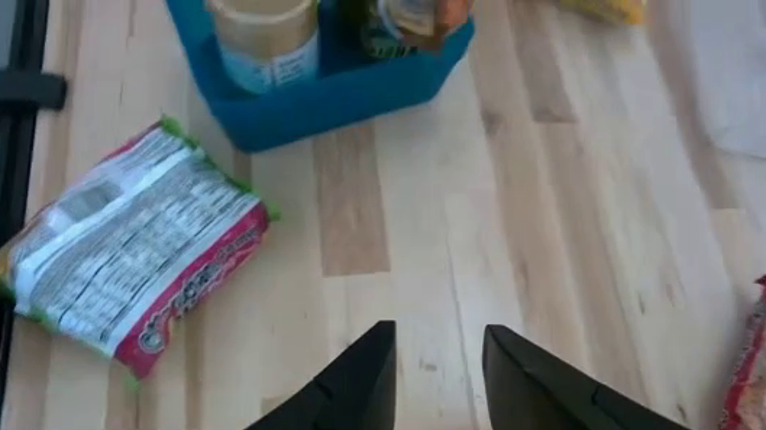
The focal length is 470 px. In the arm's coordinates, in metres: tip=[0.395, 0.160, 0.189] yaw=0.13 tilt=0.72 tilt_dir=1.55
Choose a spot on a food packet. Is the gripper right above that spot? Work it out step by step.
Food packet: at (132, 246)
Where the gripper would land: (375, 400)
Gap right in the picture ≈ -0.139 m
Gap up in the picture ≈ 0.077 m
Picture right, in the arm's axes = (cos(yaw), sin(yaw)) = (cos(0.13), sin(0.13)) = (0.992, 0.130)
Picture up, in the arm's axes = (-sin(yaw), cos(yaw)) = (-0.130, 0.992)
Move = gap right × picture right + gap up × picture up = -0.139 × (0.992, 0.130) + 0.077 × (-0.130, 0.992) = (-0.148, 0.058) m
Target = tip + move = (0.395, 0.160) + (-0.148, 0.058) = (0.247, 0.218) m
Length of the move = √((-0.148)² + 0.058²) = 0.159 m
Lined up (within 0.02 m)? 0.159 ≥ 0.02, so no
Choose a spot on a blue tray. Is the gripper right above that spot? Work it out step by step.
Blue tray: at (364, 87)
Where the gripper would land: (375, 400)
Gap right in the picture ≈ -0.016 m
Gap up in the picture ≈ 0.196 m
Picture right, in the arm's axes = (cos(yaw), sin(yaw)) = (cos(0.13), sin(0.13)) = (0.992, 0.130)
Picture up, in the arm's axes = (-sin(yaw), cos(yaw)) = (-0.130, 0.992)
Move = gap right × picture right + gap up × picture up = -0.016 × (0.992, 0.130) + 0.196 × (-0.130, 0.992) = (-0.041, 0.192) m
Target = tip + move = (0.395, 0.160) + (-0.041, 0.192) = (0.354, 0.352) m
Length of the move = √((-0.041)² + 0.192²) = 0.196 m
Lined up (within 0.02 m)? 0.196 ≥ 0.02, so no
